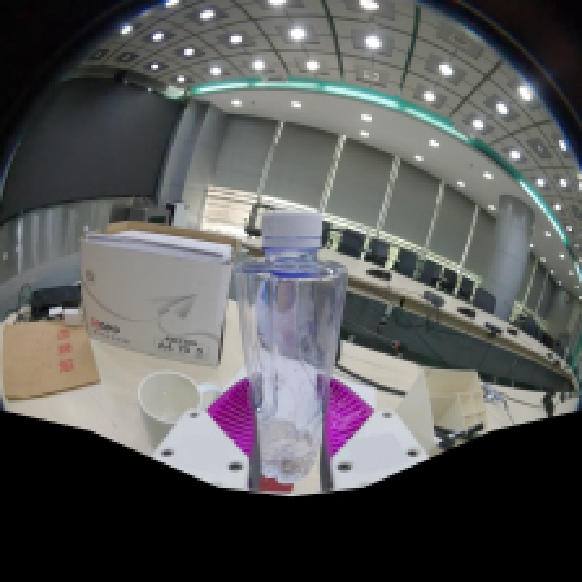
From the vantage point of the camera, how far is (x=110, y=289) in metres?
0.304

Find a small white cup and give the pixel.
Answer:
(170,398)

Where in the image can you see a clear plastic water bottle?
(289,352)

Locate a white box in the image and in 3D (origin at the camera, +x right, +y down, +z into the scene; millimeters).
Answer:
[162,292], at (-212, 4, 328)

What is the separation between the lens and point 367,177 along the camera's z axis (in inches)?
173.94

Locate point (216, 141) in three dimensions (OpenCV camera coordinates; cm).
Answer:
(-167.9, -329.7, 404.6)

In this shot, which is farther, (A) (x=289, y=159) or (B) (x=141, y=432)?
(A) (x=289, y=159)

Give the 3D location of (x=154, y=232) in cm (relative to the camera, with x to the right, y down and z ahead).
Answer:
(-34.7, -14.4, 48.2)

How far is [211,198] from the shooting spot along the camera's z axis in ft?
15.668

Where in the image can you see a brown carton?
[45, 352]

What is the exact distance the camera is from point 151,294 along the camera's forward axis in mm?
326

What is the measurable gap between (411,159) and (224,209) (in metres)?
4.422

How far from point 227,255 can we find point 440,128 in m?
3.595

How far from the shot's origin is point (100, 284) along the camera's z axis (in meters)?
0.295

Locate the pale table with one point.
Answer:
(105, 417)

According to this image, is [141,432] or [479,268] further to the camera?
[479,268]

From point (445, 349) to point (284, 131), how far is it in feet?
16.576

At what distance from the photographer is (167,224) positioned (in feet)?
11.434

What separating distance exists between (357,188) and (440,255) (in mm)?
2737

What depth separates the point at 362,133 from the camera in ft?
11.744

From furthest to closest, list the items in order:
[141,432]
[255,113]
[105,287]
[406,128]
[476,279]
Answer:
[476,279], [255,113], [406,128], [105,287], [141,432]

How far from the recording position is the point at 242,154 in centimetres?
438.9
